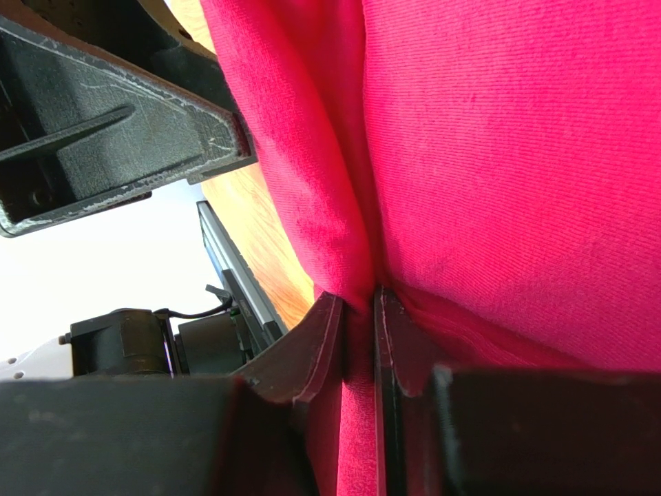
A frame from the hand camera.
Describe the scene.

A gripper's dark jaws are closed on a fold of bright, finely ribbed material. Behind it are a wood-grain surface, a pale background and some dark mechanical parts. A scuffed dark bracket-like part is at the upper left.

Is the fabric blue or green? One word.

Neither.

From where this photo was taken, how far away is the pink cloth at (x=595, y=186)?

About 7 cm from the camera.

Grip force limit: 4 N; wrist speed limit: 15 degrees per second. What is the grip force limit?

The grip force limit is 4 N.

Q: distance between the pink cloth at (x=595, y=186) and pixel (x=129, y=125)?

Roughly 13 cm in a straight line.

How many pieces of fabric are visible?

There appears to be one piece of fabric.

